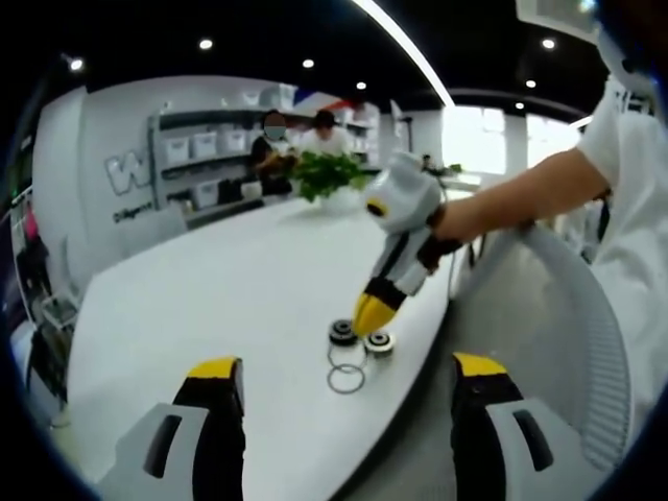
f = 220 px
For this image, determine the depth of the point at [289, 128]. I need it in centimeters. Round it. Tell me briefly. Answer: Around 286 centimeters.
What's the range from the camera to the point at [434, 305] in centimeters? Round it. Answer in a sentence. Answer: That's 36 centimeters.
How long would a straight line from the point at [446, 301] to the point at [525, 201] be in centimeters? Round it. Tell me briefly. Answer: Best guess: 22 centimeters.
Seen from the camera, which is farther off, the point at [525, 201] or the point at [189, 135]? Tell me briefly. Answer: Farther: the point at [189, 135]
Give me the range from the camera to the point at [460, 228]. I need it in centimeters. Round it. Tell me briefly. Answer: Close to 23 centimeters.
Give me the range from the camera to the point at [474, 93]. I need it in centimeters. Round it. Tell me briefly. Answer: Depth: 301 centimeters.
Give the depth of the point at [446, 301] relative to the camera. I need it in centimeters. Round it. Answer in a sentence. Answer: Its depth is about 36 centimeters.
In the actual world, the point at [289, 128] is how far from the point at [460, 228] in centimeters? Round it. Answer in a sentence. Answer: I'd say 335 centimeters.
